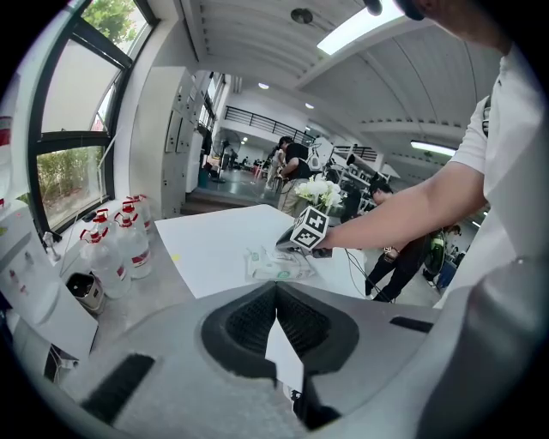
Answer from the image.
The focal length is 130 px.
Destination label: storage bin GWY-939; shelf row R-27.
Would the pack seen at column 277, row 264 be farther from the viewpoint than the surface at column 182, row 129? Answer yes or no. Answer: no
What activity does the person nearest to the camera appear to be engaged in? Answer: Handling items at a white table
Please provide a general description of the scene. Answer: The photo shows a bright indoor space with a high white ceiling, in which a person in a white top reaches over a white table holding a clear plastic-looking package. Large clear bottles with red caps stand to the left near a window, and several people are visible in the background. Dark gripper jaws occupy the lower part of the view.
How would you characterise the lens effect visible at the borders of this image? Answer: The image has strong wide-angle distortion, with dark, rounded corners.
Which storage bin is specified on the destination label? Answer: The specified storage bin is GWY-939.
